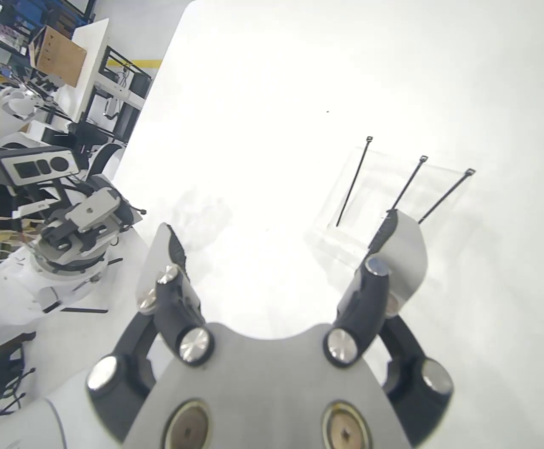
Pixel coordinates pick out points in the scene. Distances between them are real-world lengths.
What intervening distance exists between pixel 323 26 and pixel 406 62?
146mm

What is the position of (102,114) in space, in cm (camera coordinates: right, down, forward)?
(-203.5, -106.0, 209.8)

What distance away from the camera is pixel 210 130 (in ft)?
1.234

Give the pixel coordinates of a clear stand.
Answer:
(340, 243)

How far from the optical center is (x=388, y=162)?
0.213 m

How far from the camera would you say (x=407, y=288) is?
0.263ft

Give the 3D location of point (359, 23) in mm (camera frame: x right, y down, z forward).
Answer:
(98, -249, 252)

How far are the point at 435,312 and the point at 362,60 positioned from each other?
0.972 feet

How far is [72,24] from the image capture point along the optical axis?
285.6 cm

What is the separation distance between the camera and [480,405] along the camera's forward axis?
0.481 feet

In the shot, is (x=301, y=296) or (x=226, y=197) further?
(x=226, y=197)

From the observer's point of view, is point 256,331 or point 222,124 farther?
point 222,124

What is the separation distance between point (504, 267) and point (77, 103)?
193.3 centimetres

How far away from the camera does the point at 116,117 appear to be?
193.3cm

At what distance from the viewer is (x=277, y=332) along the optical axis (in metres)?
0.243

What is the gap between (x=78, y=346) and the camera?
201.2 centimetres

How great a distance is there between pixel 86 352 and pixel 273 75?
10.111ft

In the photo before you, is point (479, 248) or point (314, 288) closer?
point (479, 248)
